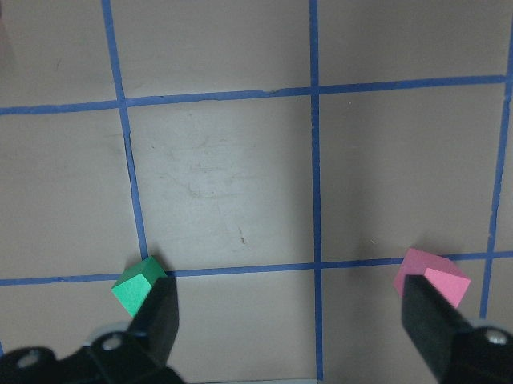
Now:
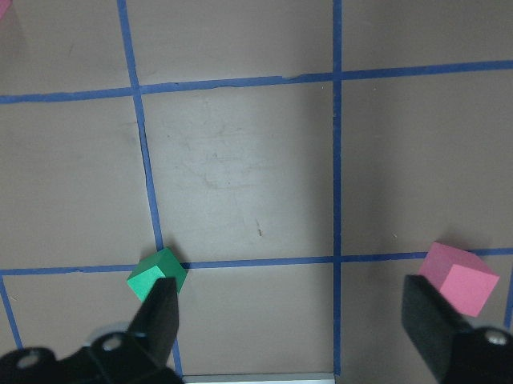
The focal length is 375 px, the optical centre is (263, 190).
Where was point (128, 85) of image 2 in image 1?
[114, 98]
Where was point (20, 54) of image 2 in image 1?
[8, 67]
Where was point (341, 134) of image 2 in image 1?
[319, 145]
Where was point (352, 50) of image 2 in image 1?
[328, 65]
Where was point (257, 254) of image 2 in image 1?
[240, 262]
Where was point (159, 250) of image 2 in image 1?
[143, 258]
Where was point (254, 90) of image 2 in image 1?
[236, 103]
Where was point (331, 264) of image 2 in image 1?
[312, 270]
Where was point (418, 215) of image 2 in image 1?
[393, 222]
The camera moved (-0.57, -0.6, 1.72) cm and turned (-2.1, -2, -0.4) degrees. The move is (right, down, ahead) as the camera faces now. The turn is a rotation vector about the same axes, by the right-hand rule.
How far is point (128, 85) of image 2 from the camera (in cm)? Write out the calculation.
Match in image 1: (114, 98)
Lens distortion: small
Corrected for the turn = (114, 98) rotated by (2.1, 2, 0.4) degrees = (128, 84)
Parallax in y = 84 − 85 = -1 px, too small to triangulate
Depth ≈ 44.2 cm
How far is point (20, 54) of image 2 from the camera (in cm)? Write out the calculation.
Match in image 1: (8, 67)
Lens distortion: small
Corrected for the turn = (8, 67) rotated by (2.1, 2, 0.4) degrees = (25, 53)
Parallax in x = 25 − 20 = 5 px, too small to triangulate
Depth ≈ 43.4 cm
